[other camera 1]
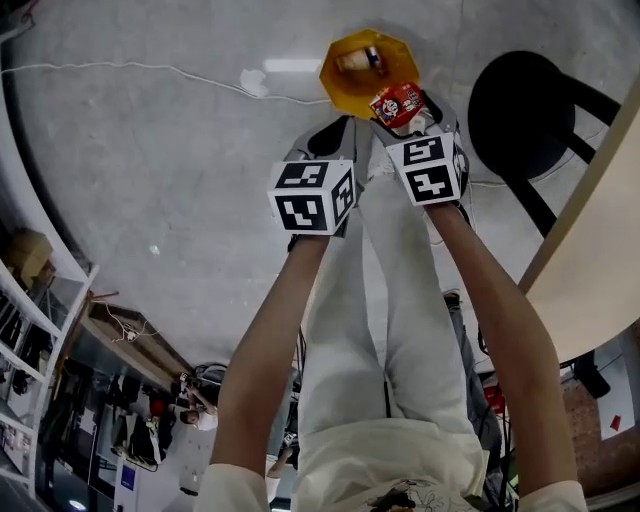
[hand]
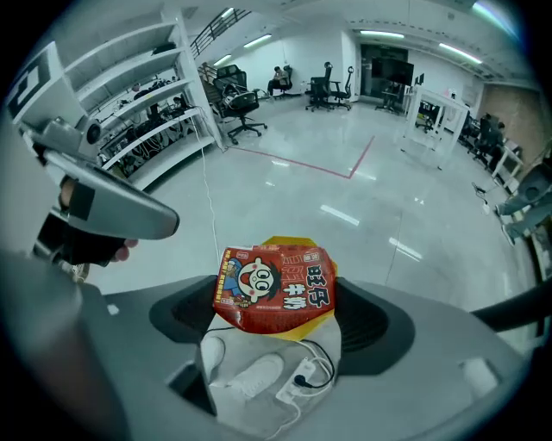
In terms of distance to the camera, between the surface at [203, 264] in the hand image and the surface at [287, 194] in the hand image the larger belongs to the surface at [287, 194] in the hand image.
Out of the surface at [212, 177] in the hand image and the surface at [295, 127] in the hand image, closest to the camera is the surface at [212, 177] in the hand image.
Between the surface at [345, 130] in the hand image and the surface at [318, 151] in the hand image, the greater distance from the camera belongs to the surface at [345, 130] in the hand image.
